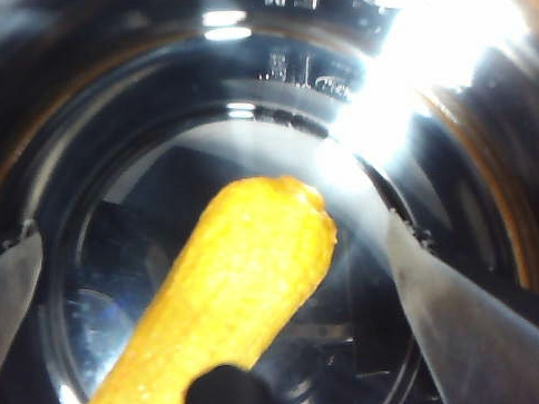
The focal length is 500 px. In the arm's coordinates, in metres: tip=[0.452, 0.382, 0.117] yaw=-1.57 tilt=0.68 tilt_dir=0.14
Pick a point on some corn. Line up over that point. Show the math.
Corn: at (257, 252)
Going straight down, the gripper lands at: (217, 235)
Error right in the image ≈ 0.011 m
Error up in the image ≈ -0.004 m
Image right, in the arm's axes = (cos(yaw), sin(yaw)) = (cos(-1.57), sin(-1.57)) = (0.001, -1.000)
Image up, in the arm's axes = (-sin(yaw), cos(yaw)) = (1.000, 0.001)
Move = error right * image right + error up * image up = 0.011 * (0.001, -1.000) + (-0.004) * (1.000, 0.001) = (-0.004, -0.011) m
Target = tip + move = (0.452, 0.382) + (-0.004, -0.011) = (0.448, 0.371) m
Length of the move = sqrt((-0.004)^2 + (-0.011)^2) = 0.012 m
Lined up already (within 0.02 m)? 0.012 < 0.02, so yes
